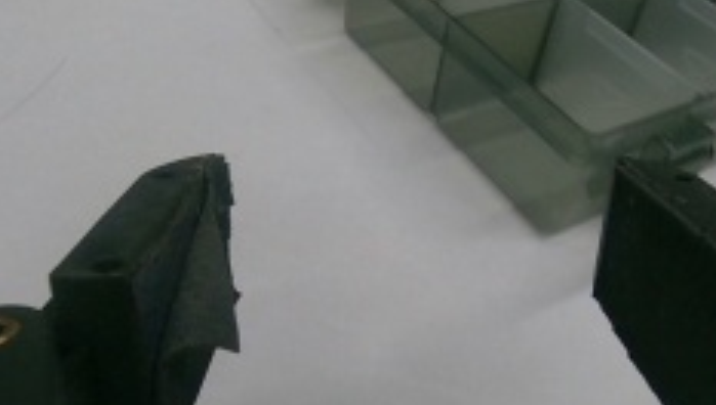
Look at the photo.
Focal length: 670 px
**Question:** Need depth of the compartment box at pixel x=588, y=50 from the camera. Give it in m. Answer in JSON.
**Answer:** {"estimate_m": 0.223}

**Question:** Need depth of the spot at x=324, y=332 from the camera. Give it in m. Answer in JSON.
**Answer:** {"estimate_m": 0.173}

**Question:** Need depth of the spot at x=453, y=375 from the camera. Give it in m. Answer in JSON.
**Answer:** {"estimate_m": 0.167}

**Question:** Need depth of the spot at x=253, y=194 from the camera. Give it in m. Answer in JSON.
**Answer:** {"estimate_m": 0.206}

